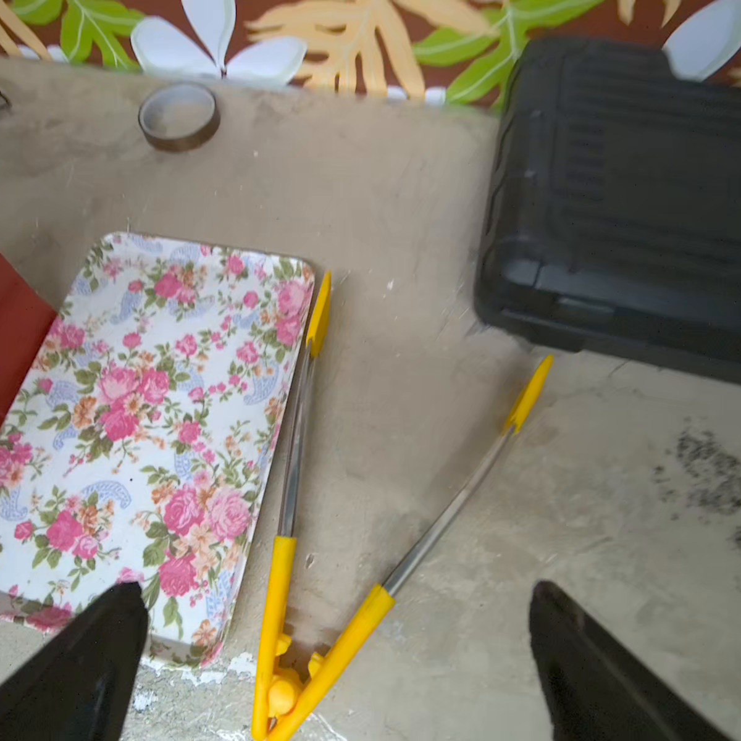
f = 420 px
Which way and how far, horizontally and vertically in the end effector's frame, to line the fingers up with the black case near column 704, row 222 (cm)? right: 26.3, up: 4.3
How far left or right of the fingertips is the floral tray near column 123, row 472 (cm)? left: 15.8
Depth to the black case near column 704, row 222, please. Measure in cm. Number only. 29.4
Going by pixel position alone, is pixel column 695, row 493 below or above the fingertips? above
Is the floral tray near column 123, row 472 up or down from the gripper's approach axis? down
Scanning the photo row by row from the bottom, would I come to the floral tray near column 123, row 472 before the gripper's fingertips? no
